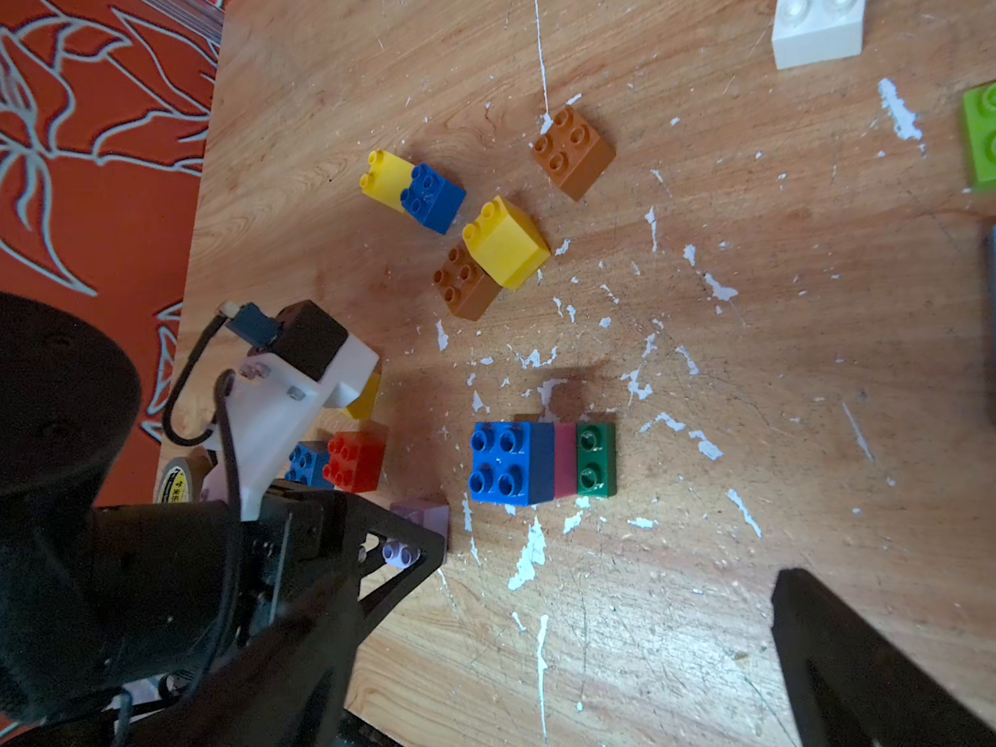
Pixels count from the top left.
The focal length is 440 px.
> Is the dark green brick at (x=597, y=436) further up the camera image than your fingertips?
Yep.
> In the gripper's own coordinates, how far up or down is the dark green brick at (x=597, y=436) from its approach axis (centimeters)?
It's 4.2 cm down.
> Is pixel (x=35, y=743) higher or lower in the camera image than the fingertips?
In the camera image, pixel (x=35, y=743) appears lower than the fingertips.
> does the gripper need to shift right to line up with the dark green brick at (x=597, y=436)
Yep
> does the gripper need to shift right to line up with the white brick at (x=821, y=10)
Yep
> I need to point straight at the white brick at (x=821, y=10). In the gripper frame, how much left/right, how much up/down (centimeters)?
It's 10.0 cm right and 12.0 cm up in the gripper's frame.
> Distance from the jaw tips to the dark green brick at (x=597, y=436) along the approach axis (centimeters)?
Roughly 10.6 cm.
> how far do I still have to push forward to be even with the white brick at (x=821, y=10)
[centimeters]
14.8 cm or so.
